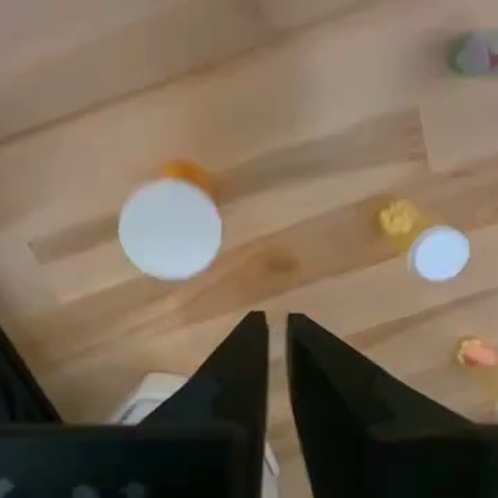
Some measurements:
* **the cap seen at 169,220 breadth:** 4 cm
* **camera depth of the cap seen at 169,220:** 20 cm
